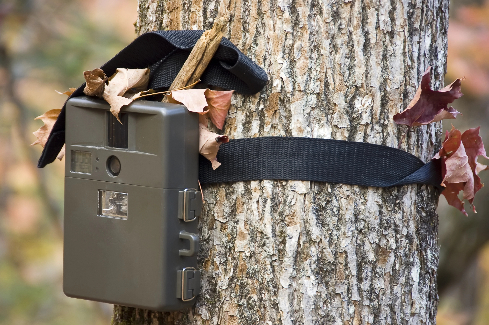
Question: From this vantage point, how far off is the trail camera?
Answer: 0.729 m.

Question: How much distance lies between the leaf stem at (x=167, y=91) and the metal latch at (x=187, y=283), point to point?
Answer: 0.212 m.

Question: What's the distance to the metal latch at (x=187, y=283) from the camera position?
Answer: 0.736 m.

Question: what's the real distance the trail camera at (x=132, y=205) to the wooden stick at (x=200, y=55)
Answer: 0.179 m.

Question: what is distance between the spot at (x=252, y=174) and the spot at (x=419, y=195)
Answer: 0.195 m.

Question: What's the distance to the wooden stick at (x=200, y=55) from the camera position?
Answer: 0.744 m.

